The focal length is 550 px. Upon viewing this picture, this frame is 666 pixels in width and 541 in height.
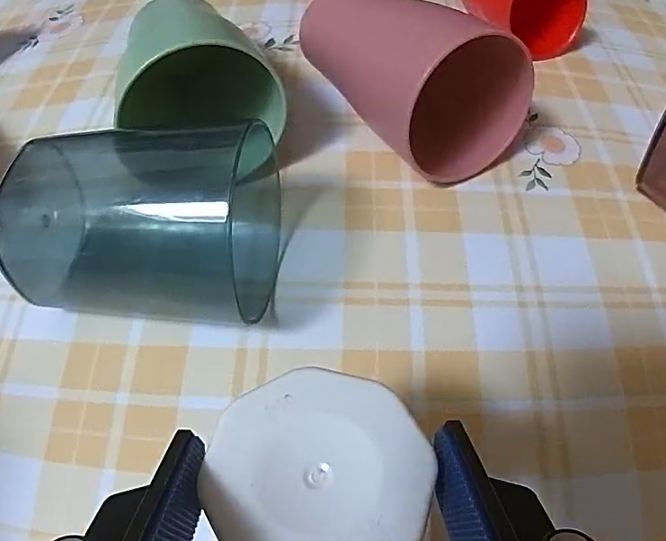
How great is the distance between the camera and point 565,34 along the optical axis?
30.6 cm

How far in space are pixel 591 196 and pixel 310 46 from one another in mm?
152

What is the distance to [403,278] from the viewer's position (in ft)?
0.69

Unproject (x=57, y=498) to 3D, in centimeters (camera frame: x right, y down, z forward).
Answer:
(-9.4, 7.6, 16.1)

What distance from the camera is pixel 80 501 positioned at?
0.529 feet

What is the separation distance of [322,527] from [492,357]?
0.372 ft

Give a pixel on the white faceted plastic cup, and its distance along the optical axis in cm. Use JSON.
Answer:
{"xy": [316, 488], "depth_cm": 10.1}

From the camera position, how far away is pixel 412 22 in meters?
0.21

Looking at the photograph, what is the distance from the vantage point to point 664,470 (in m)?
0.16

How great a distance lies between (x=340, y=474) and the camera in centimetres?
10.2

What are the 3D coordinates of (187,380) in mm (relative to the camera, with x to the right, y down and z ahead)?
(-51, 38, 188)

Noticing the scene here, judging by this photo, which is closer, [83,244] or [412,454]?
[412,454]

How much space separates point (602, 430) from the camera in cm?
17.3

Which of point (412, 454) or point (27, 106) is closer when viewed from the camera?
point (412, 454)

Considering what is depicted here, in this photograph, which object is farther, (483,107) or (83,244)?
(483,107)

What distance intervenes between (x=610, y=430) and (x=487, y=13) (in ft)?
0.80

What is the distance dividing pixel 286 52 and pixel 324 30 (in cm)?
7.3

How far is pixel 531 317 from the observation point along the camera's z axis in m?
0.20
